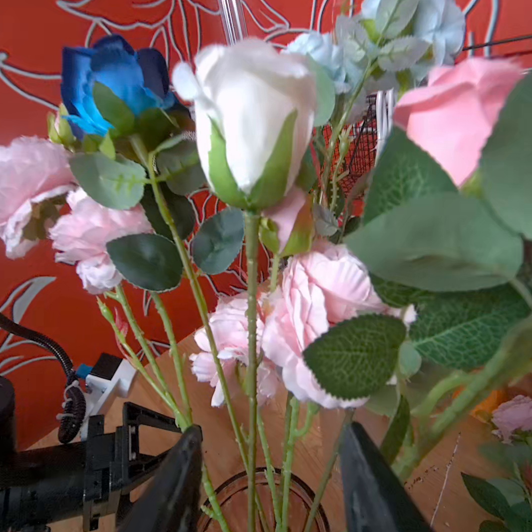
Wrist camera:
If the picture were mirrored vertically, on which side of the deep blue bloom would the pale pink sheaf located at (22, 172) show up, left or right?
left
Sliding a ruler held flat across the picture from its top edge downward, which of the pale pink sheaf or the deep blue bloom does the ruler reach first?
the deep blue bloom
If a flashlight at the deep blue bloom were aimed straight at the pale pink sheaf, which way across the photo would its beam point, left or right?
left
